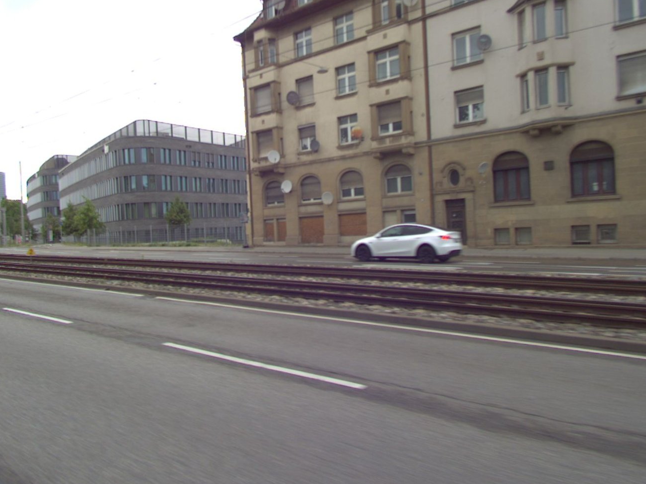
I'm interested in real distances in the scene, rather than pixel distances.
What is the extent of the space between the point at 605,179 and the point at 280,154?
64.1 ft

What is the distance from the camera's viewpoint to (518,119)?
26683 millimetres

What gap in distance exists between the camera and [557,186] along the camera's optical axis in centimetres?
2581

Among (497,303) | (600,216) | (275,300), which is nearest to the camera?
(497,303)

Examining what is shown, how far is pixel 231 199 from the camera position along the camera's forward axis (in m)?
77.1

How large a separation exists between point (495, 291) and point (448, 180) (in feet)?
61.8

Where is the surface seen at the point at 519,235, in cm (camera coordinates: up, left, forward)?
(36, -1019, 2730)

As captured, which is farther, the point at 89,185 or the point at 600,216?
the point at 89,185

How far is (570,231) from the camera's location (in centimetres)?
2566

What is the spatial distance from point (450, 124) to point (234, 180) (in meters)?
53.5

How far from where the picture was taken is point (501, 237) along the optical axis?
27841 mm

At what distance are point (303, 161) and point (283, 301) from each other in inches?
994

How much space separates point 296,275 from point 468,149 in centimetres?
1652

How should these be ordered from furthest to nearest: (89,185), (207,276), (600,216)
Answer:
(89,185), (600,216), (207,276)

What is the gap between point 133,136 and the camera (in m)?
68.3

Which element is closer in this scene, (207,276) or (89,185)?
(207,276)

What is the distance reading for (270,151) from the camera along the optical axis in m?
35.6

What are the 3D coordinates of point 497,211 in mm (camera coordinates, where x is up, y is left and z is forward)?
(1584, -9154, 27523)

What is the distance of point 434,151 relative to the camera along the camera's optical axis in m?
29.3

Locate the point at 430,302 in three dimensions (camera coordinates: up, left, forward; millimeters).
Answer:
(-1180, -2120, 10319)

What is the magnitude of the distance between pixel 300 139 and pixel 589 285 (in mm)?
26082

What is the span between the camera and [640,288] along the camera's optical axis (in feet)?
34.4

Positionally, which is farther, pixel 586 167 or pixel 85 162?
pixel 85 162
